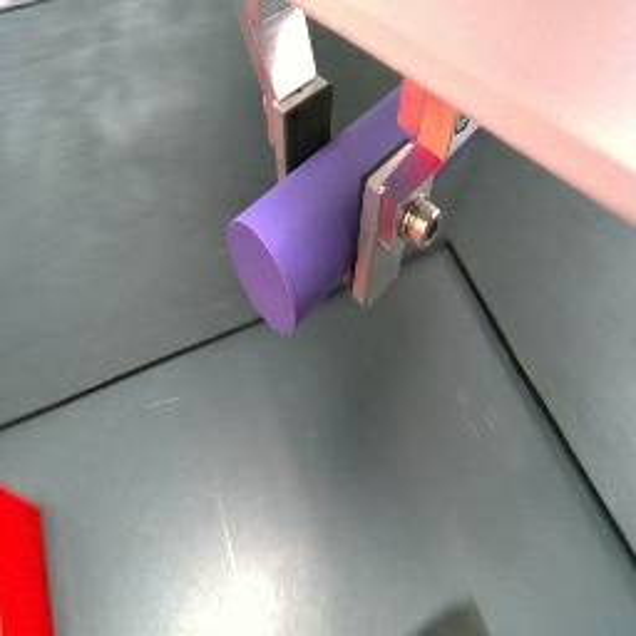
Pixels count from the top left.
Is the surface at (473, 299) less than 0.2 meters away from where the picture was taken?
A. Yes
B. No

B

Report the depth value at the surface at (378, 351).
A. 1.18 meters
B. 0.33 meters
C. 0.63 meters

B

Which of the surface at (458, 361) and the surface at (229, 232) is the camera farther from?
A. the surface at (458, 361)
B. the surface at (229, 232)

A

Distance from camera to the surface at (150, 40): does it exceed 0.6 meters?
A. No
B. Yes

A

